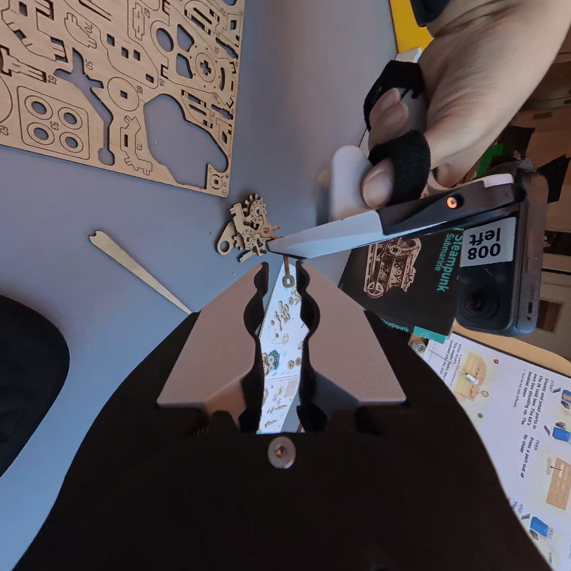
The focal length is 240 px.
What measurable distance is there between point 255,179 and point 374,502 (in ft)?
0.754

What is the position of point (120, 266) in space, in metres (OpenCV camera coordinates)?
(-0.108, -0.012, 0.157)

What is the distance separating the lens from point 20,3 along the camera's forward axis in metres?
0.103

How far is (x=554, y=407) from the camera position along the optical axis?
346mm

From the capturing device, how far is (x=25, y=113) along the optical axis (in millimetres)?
110

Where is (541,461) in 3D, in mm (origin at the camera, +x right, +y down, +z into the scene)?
(357, 245, 334)

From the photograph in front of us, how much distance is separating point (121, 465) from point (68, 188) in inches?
5.70

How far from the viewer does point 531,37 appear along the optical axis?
0.372 feet

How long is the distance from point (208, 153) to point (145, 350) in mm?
158

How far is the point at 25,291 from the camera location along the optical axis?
0.126m

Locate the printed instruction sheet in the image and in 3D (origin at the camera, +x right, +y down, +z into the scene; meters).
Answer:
(509, 432), at (0.327, 0.215, 0.349)

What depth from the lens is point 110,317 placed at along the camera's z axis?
0.525 feet

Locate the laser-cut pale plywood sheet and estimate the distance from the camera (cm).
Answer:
[108,77], 12.9 cm

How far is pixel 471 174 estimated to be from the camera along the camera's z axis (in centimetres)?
163.0

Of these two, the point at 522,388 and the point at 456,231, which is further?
the point at 522,388

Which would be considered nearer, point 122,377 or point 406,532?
point 406,532

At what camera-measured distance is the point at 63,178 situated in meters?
0.127

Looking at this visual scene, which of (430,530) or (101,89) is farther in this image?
(101,89)

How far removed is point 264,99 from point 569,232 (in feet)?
18.025
